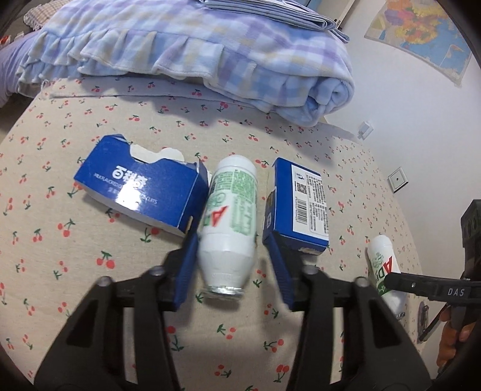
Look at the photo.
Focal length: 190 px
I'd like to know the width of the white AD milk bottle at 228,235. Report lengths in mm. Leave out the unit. 34
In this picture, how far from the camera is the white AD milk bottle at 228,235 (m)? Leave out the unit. 0.106
